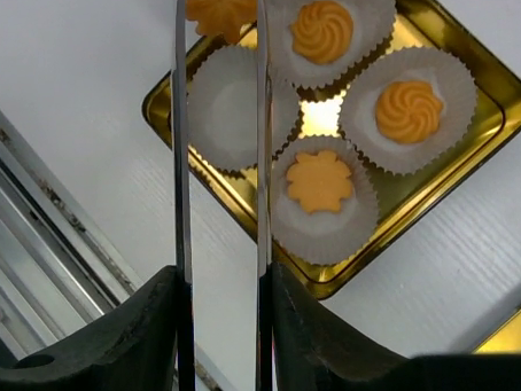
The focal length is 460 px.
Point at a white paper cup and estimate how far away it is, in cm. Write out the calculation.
Location: (432, 65)
Edge pixels: (364, 153), (458, 59)
Apparent size = √((458 - 364)² + (153 - 59)²) = 133 px
Actual size ≈ 7.7 cm
Distance from the camera = focal length · actual size / apparent size = 460 · 7.7 / 133 = 26.6 cm
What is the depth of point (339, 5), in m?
0.295
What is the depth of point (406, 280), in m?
0.310
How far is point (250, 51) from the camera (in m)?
0.296
